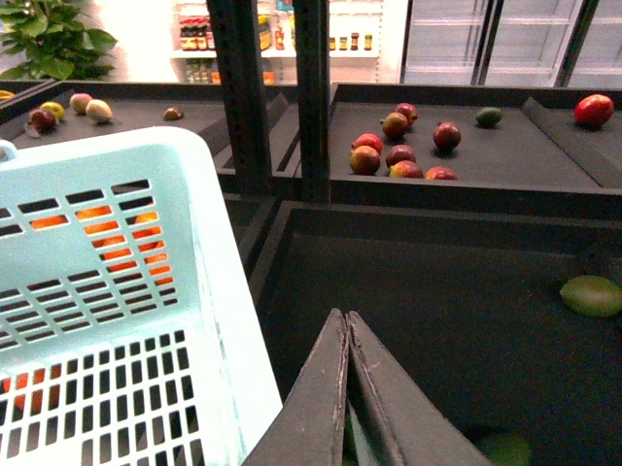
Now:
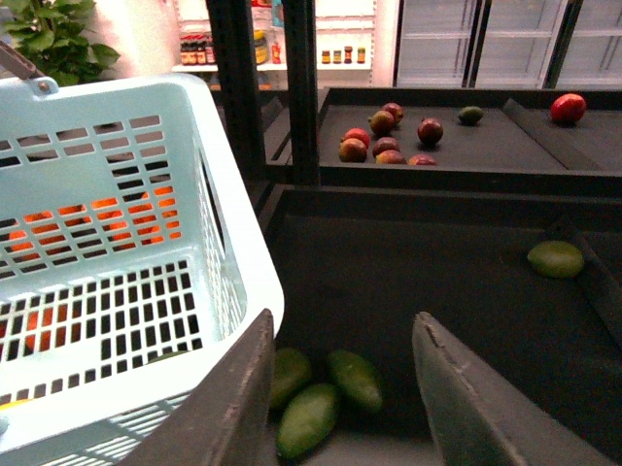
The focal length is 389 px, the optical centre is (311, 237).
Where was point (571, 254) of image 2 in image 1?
[610, 293]
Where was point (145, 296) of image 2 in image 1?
[135, 380]
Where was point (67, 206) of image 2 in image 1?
[39, 281]
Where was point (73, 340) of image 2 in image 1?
[48, 441]
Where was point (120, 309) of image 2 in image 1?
[106, 397]
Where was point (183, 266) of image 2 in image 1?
[180, 338]
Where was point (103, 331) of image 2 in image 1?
[84, 429]
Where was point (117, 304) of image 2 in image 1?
[101, 390]
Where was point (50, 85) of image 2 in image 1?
[6, 151]
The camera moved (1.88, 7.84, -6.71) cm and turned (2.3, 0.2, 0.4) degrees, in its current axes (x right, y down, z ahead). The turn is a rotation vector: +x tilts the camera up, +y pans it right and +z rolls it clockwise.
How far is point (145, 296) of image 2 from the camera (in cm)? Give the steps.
In image 1: (135, 380)
Lens distortion: small
Corrected for the turn = (135, 380) rotated by (-2.3, -0.2, -0.4) degrees = (132, 400)
Disparity in y = 400 - 296 = 104 px
Pixels from centre = 400 - 237 = 163 px
Depth = (focal length * move down - pixels from centre * move ahead) / disparity = (389 * 7.84 - 163 * (-6.71)) / 104 = (3049.76 - (-1093.73)) / 104 = 4143.49 / 104 = 39.8 cm
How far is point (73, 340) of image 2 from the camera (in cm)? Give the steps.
In image 1: (48, 441)
Lens distortion: small
Corrected for the turn = (48, 441) rotated by (-2.3, -0.2, -0.4) degrees = (42, 464)
Disparity in y = 464 - 340 = 124 px
Pixels from centre = 464 - 237 = 227 px
Depth = (focal length * move down - pixels from centre * move ahead) / disparity = (389 * 7.84 - 227 * (-6.71)) / 124 = (3049.76 - (-1523.17)) / 124 = 4572.93 / 124 = 36.9 cm
